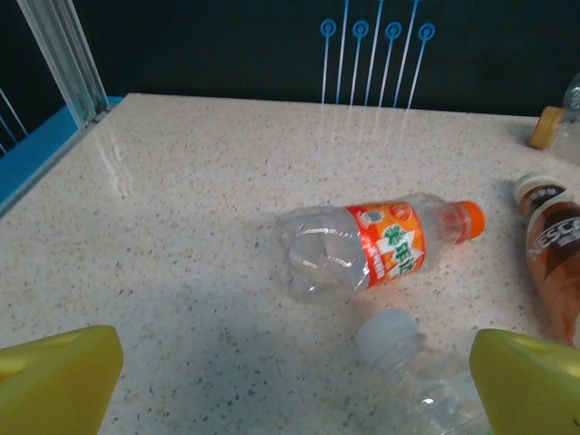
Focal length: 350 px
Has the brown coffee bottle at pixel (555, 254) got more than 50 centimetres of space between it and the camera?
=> no
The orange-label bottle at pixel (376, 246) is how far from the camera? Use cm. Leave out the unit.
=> 20.7
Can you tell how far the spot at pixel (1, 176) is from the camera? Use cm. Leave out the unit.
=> 35.8
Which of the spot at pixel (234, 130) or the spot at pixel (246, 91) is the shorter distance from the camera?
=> spot at pixel (234, 130)
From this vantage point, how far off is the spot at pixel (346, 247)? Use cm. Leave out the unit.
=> 20.5
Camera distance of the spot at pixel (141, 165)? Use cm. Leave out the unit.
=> 35.0
